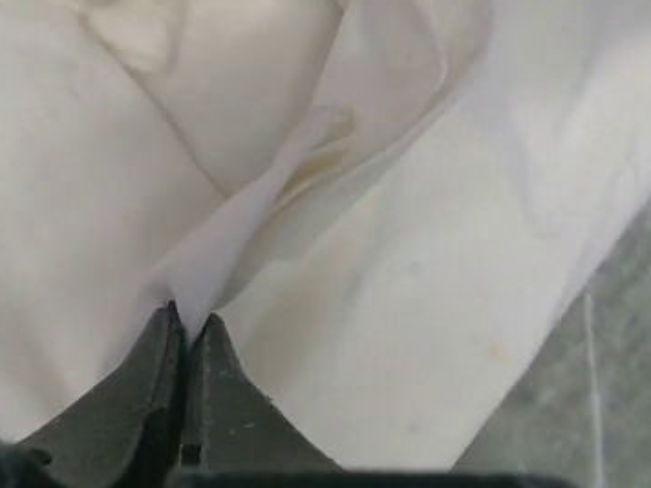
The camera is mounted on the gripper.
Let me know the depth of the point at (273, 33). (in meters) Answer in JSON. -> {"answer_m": 0.240}
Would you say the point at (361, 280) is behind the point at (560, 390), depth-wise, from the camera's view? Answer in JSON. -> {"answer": false}
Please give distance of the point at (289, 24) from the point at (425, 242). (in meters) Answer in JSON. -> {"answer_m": 0.087}
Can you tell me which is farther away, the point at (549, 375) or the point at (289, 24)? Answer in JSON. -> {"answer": "point at (549, 375)"}
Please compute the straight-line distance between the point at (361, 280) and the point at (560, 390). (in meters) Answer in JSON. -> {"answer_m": 0.113}
